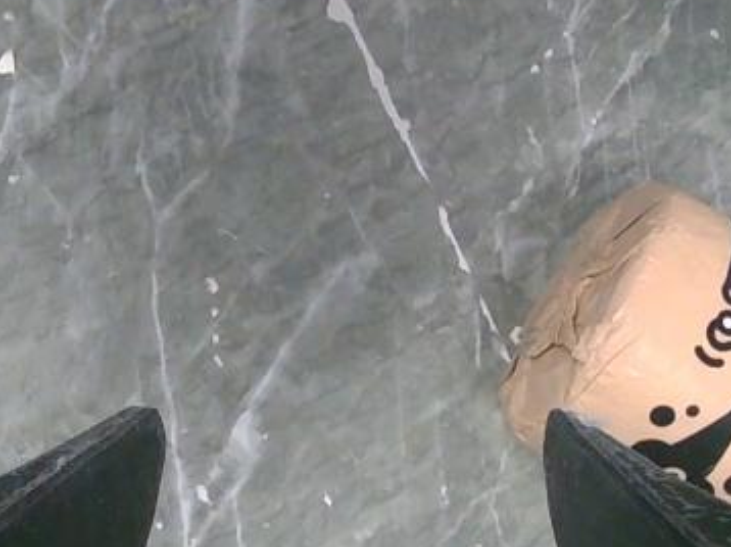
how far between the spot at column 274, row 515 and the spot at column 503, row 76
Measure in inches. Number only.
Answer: 8.4
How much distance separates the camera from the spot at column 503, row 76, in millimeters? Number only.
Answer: 363
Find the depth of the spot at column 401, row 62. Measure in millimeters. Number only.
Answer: 357
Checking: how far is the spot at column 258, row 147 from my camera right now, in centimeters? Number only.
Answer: 34.0
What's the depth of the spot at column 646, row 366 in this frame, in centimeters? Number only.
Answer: 24.2
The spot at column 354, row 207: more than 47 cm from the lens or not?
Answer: no
